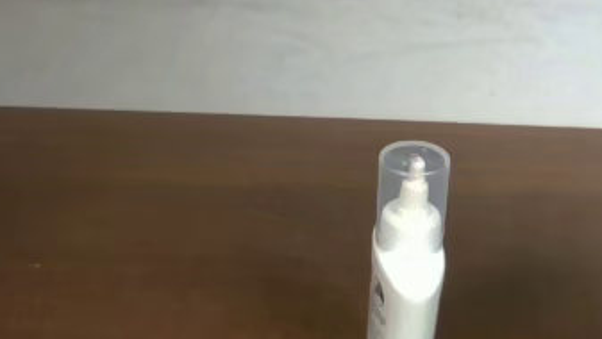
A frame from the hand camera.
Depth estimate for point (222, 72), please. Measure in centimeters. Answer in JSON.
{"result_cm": 61.4}
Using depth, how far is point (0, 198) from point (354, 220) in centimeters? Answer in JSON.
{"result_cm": 28.6}
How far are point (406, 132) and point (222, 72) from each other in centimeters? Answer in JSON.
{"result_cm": 20.0}
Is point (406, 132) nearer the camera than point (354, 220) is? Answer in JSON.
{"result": false}
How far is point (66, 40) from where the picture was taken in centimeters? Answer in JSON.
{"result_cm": 61.4}
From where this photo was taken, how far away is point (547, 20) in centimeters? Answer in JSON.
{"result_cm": 55.7}
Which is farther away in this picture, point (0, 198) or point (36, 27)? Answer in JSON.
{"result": "point (36, 27)"}
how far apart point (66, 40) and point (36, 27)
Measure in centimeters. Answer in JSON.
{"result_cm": 3.1}
